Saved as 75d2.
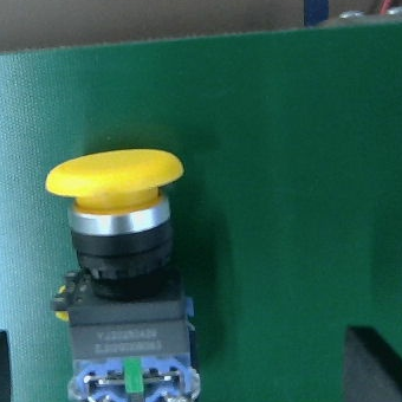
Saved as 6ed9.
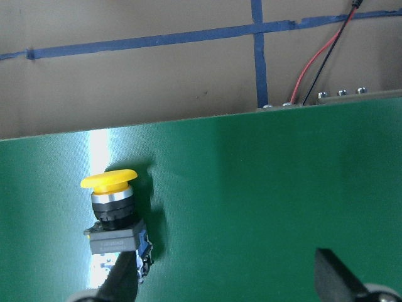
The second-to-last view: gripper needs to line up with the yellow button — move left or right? Left
